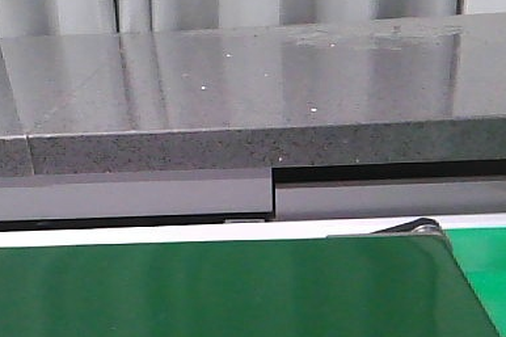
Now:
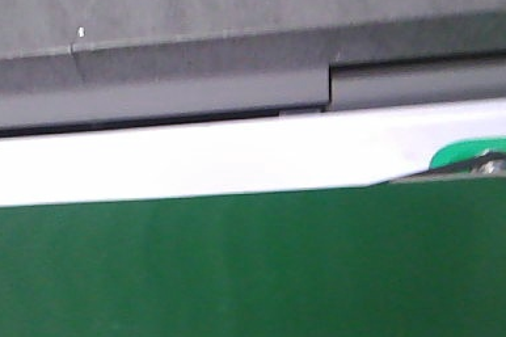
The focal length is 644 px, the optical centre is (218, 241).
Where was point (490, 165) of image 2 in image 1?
[422, 228]
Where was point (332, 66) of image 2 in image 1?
[275, 170]
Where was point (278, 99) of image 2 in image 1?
[224, 205]
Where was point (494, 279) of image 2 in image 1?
[429, 309]
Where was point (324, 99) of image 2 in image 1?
[268, 208]
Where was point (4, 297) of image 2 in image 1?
out of view
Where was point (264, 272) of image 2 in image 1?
[192, 301]
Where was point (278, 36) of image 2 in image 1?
[225, 136]
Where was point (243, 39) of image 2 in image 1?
[192, 137]
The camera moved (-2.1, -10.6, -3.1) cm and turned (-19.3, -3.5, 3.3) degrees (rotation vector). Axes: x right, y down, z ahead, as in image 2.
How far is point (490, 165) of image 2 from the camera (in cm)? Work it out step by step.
Same point in image 1: (422, 228)
Lens distortion: small
Corrected for the turn = (422, 228) rotated by (19.3, 3.5, -3.3) degrees = (475, -17)
Parallax in y = -17 - 165 = -182 px
Pixels from centre = -17 - 241 = -258 px
Depth = (focal length × move down - pixels from centre × move ahead) / parallax = (644 × (-10.6) - (-258) × (-3.1)) / (-182) = (-6826.4 - 799.8) / (-182) = -7626.2 / (-182) = 41.9 cm
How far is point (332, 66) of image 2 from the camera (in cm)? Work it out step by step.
Same point in image 1: (275, 170)
Lens distortion: small
Corrected for the turn = (275, 170) rotated by (19.3, 3.5, -3.3) degrees = (312, -74)
Parallax in y = -74 - 66 = -140 px
Pixels from centre = -74 - 241 = -315 px
Depth = (focal length × move down - pixels from centre × move ahead) / parallax = (644 × (-10.6) - (-315) × (-3.1)) / (-140) = (-6826.4 - 976.5) / (-140) = -7802.9 / (-140) = 55.7 cm
